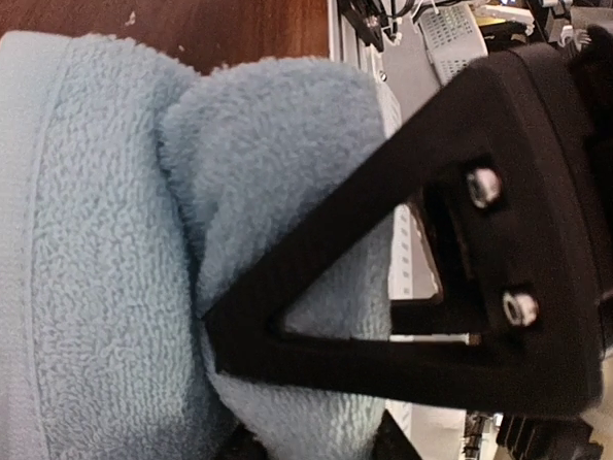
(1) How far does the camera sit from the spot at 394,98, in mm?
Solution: 292 millimetres
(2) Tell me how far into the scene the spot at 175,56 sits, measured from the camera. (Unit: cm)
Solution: 9.6 centimetres
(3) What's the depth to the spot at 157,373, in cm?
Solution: 6.7 centimetres
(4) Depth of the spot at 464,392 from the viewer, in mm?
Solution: 51 millimetres
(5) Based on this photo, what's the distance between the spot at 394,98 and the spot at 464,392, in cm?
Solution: 28.7 centimetres
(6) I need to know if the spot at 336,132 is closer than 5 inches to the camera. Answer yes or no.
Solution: yes
